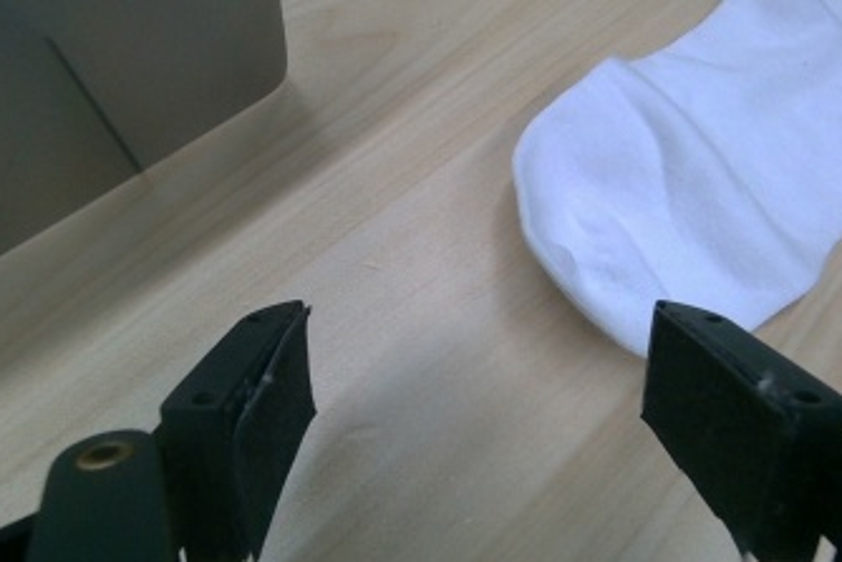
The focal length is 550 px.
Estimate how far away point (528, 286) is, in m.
0.150
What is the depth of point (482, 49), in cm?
18.0
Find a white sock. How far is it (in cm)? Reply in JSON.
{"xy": [707, 162], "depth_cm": 16.8}
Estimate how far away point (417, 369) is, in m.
0.139
